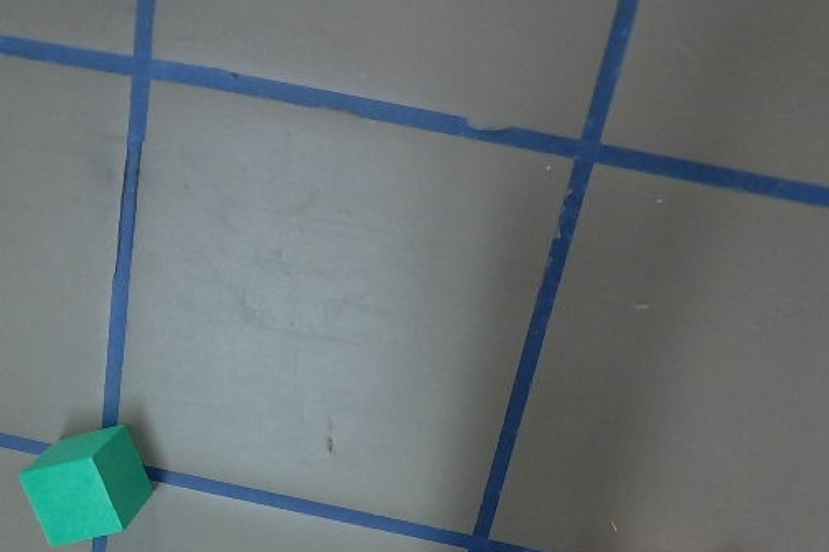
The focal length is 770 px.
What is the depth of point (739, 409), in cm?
43.4
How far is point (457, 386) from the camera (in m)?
0.448
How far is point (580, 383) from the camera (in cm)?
43.9
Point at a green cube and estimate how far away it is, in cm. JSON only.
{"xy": [88, 486], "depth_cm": 43.9}
